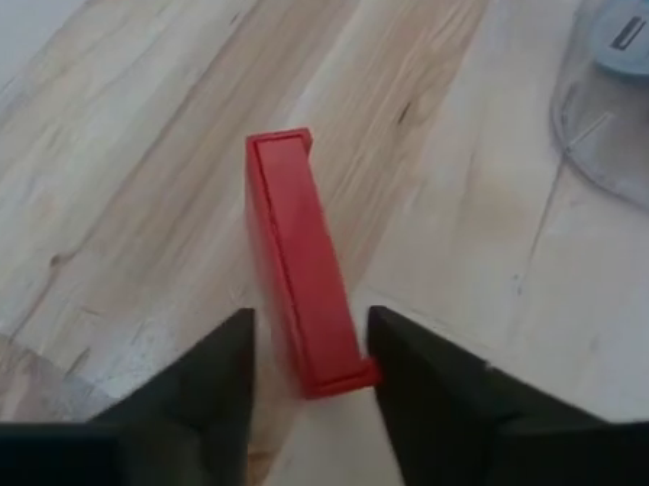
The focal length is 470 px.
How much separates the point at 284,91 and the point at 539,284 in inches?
4.11

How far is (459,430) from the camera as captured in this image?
67 mm

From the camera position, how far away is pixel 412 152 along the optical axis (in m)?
0.163

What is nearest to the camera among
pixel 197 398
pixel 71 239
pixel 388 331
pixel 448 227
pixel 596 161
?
pixel 197 398

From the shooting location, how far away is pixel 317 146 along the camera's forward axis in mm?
158

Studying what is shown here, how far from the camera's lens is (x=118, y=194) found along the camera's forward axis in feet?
0.454

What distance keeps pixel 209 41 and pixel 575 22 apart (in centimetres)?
14.9

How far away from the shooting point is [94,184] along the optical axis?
13.8 centimetres

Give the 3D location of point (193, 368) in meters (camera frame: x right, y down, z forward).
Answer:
(-0.021, 0.020, 0.071)

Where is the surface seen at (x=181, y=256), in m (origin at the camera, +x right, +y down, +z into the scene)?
(-0.042, 0.004, 0.135)

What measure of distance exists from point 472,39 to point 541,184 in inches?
2.57

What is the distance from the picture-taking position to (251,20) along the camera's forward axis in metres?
0.175

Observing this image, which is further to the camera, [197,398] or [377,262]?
[377,262]

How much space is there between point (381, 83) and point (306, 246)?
3.73 inches

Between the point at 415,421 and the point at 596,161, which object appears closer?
the point at 415,421

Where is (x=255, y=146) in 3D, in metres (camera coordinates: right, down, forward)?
(-0.016, -0.023, 0.110)

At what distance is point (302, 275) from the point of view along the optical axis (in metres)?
0.100

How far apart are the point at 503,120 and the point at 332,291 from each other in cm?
11.2

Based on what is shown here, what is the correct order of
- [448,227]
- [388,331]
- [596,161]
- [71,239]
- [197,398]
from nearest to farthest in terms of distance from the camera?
[197,398] < [388,331] < [71,239] < [448,227] < [596,161]

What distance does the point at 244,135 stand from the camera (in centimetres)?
15.4

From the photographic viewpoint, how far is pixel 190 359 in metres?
0.074

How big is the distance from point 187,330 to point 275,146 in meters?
0.056
